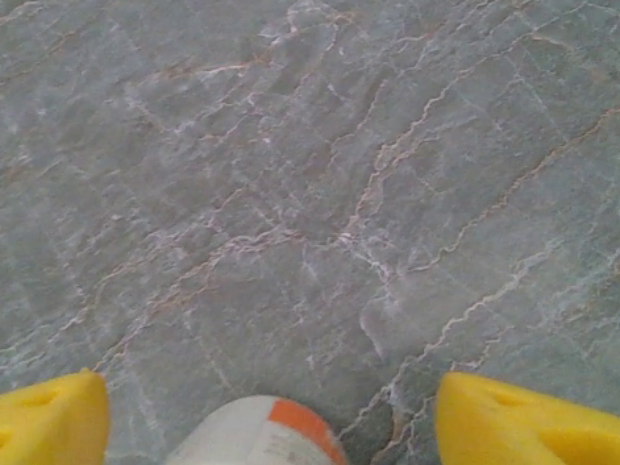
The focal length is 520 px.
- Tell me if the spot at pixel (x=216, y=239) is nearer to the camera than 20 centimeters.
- Yes
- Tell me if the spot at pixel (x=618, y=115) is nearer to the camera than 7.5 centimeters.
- No
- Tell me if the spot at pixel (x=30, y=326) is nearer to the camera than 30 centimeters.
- Yes
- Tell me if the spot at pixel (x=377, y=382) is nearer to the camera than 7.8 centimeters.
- No
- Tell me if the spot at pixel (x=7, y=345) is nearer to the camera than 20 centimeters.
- Yes
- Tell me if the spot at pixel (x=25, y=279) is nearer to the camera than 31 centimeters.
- Yes
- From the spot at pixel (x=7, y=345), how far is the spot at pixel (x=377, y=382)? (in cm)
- 11.8 centimeters
